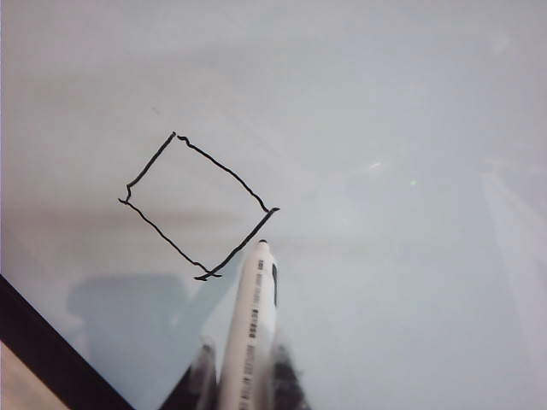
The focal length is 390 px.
the spot at (74, 77) distance from viewpoint = 249 mm
the spot at (83, 327) observed depth = 338 mm
dist the spot at (134, 197) to the spot at (83, 327) = 153 mm
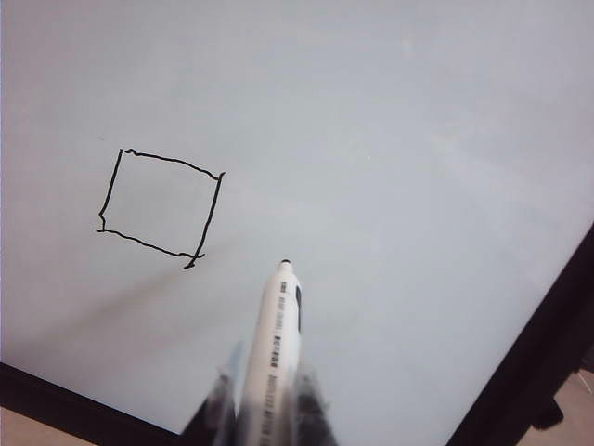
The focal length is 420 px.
the spot at (239, 143) distance from viewpoint = 284 mm
the spot at (299, 136) observed depth = 274 mm
dist the spot at (184, 366) to the spot at (203, 35) = 261 mm
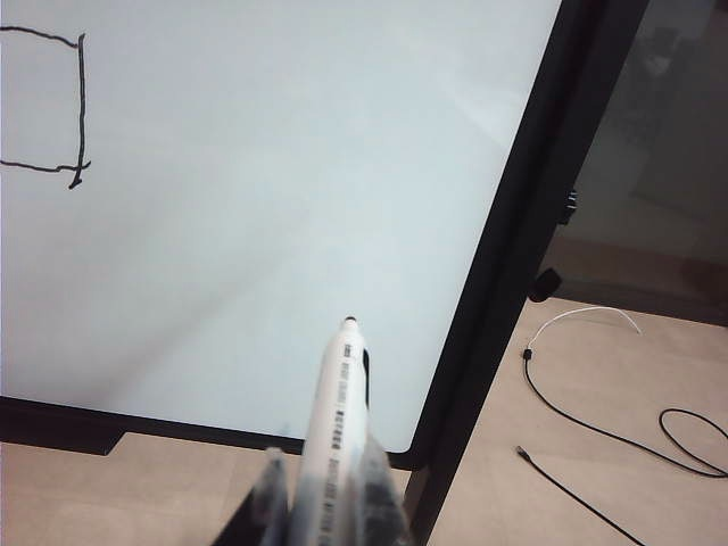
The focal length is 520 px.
the spot at (205, 305) distance from viewpoint = 336 mm
the spot at (689, 320) observed depth = 2318 mm
dist the spot at (555, 163) to the spot at (205, 305) = 229 mm
